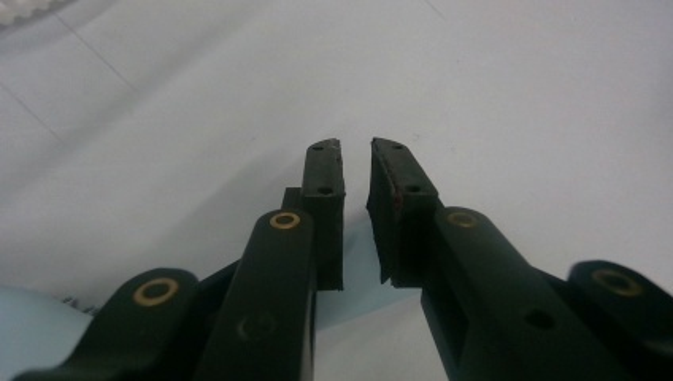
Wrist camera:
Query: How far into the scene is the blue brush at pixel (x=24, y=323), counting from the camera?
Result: 3.9 inches.
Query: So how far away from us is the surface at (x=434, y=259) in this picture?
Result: 3.2 inches.
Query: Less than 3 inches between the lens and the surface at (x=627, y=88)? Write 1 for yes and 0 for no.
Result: 0
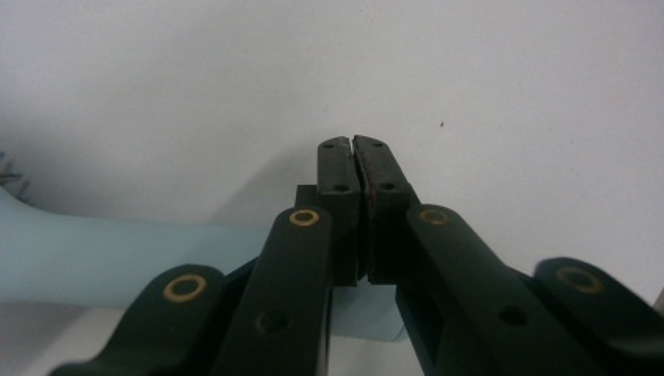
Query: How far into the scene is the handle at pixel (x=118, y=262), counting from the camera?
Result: 3.7 inches.
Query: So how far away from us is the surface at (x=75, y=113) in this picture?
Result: 4.2 inches.
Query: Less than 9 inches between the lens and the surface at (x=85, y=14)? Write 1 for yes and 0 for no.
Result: 1
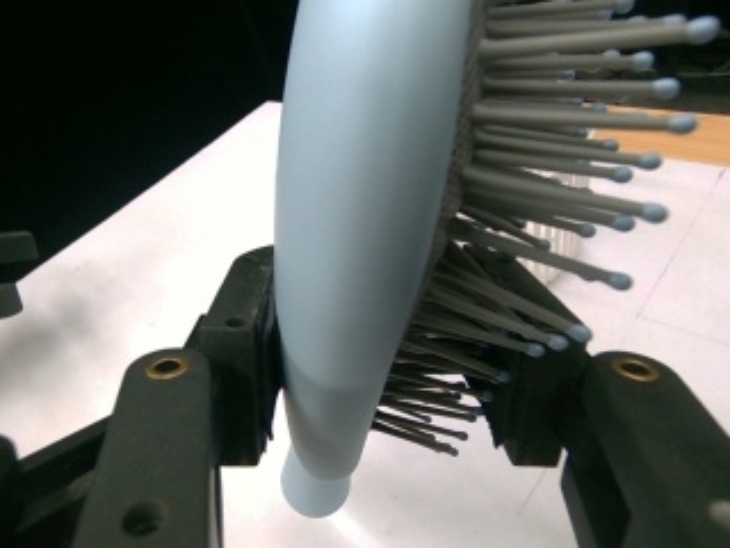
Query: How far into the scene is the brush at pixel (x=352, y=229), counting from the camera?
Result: 2.3 inches.
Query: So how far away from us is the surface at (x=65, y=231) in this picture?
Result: 42.5 inches.
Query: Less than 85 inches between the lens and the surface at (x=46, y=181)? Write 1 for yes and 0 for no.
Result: 1
